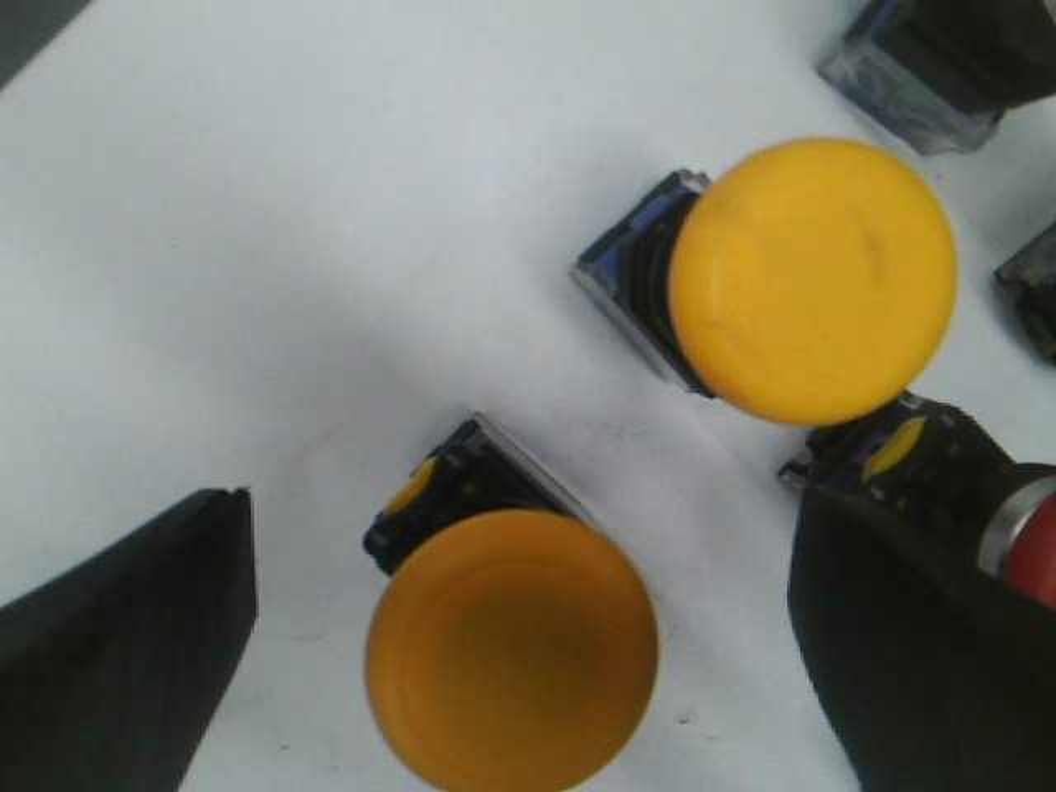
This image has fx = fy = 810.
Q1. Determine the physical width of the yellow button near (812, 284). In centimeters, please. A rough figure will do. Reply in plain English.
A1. 4 cm, roughly.

